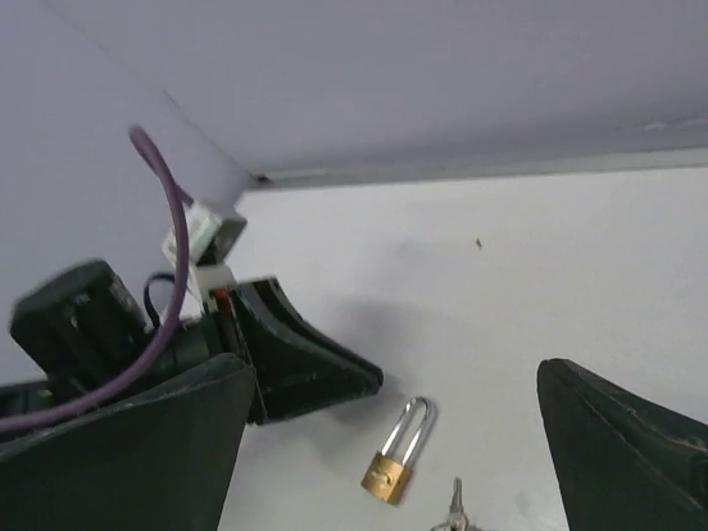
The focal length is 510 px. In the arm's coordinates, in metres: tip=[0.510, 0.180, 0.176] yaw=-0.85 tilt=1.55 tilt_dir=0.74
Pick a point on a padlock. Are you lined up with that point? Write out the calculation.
Padlock: at (386, 477)
Going straight down, the gripper lands at: (585, 509)
Error right in the picture: about -0.121 m
Error up in the picture: about 0.037 m
Picture right, in the arm's axes = (cos(yaw), sin(yaw)) = (cos(-0.85), sin(-0.85)) = (0.660, -0.751)
Picture up, in the arm's axes = (-sin(yaw), cos(yaw)) = (0.751, 0.660)
Move = error right * picture right + error up * picture up = -0.121 * (0.660, -0.751) + 0.037 * (0.751, 0.660) = (-0.052, 0.115) m
Target = tip + move = (0.510, 0.180) + (-0.052, 0.115) = (0.458, 0.295) m
Length of the move = sqrt((-0.052)^2 + 0.115^2) = 0.126 m
Lined up (within 0.02 m)? 0.126 >= 0.02, so no
